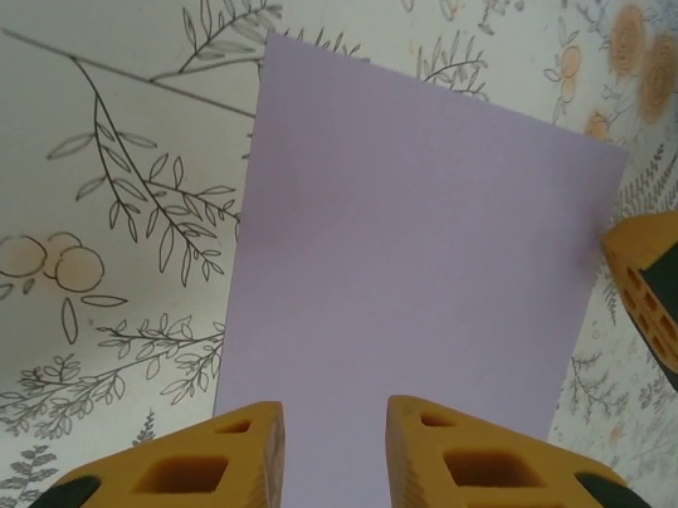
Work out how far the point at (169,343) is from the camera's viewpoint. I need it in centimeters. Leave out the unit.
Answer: 11
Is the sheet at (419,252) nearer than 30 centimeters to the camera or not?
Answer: Yep
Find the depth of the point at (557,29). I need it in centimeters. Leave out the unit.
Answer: 17
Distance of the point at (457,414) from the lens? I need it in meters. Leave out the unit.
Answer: 0.08
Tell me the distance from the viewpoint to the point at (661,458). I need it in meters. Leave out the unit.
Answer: 0.43
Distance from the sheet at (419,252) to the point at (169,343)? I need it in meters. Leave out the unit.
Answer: 0.08
